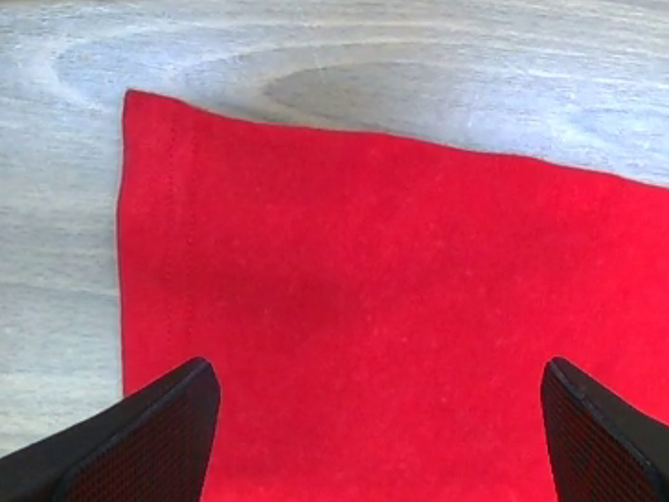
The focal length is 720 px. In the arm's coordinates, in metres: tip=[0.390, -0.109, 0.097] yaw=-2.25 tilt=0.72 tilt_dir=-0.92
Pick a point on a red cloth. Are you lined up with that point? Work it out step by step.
Red cloth: at (377, 289)
Where the gripper would land if it went straight down: (332, 300)
Offset right in the picture ≈ 0.015 m
Offset up in the picture ≈ 0.003 m
Picture right, in the arm's axes = (cos(yaw), sin(yaw)) = (cos(-2.25), sin(-2.25)) = (-0.628, -0.778)
Picture up, in the arm's axes = (-sin(yaw), cos(yaw)) = (0.778, -0.628)
Move = offset right · picture right + offset up · picture up = 0.015 · (-0.628, -0.778) + 0.003 · (0.778, -0.628) = (-0.007, -0.014) m
Goal = tip + move = (0.390, -0.109) + (-0.007, -0.014) = (0.383, -0.123) m
Distance to move = √((-0.007)² + (-0.014)²) = 0.016 m
Lined up (within 0.02 m)? 0.016 < 0.02, so yes
